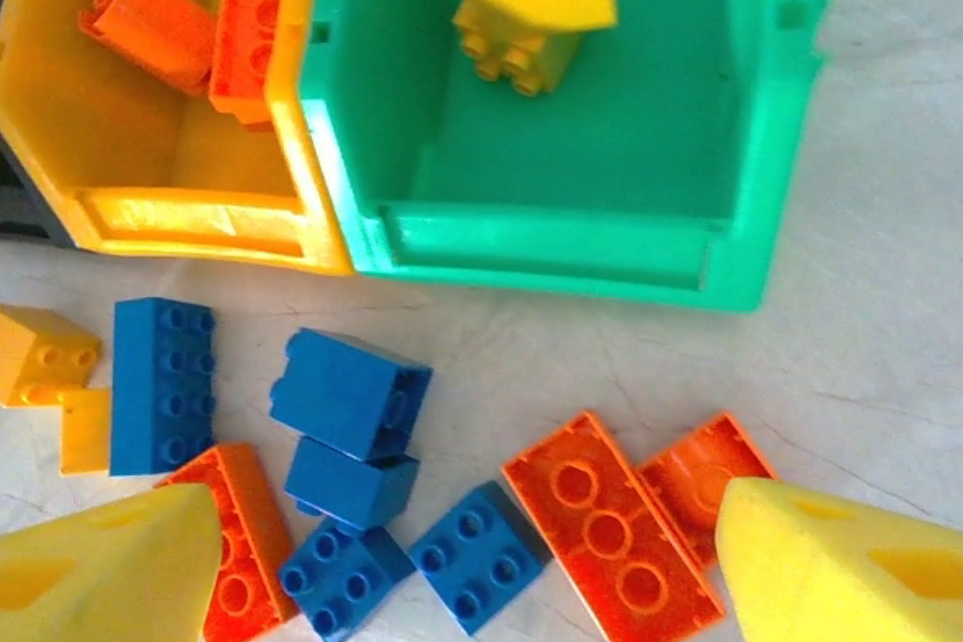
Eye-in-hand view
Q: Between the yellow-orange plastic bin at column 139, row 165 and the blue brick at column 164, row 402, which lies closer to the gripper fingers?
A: The blue brick
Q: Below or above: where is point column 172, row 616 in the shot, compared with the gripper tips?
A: Below
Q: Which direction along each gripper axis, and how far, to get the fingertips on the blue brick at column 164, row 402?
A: Left 10.7 cm, then down 7.1 cm, then forward 11.7 cm
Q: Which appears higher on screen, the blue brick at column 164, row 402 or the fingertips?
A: The blue brick at column 164, row 402
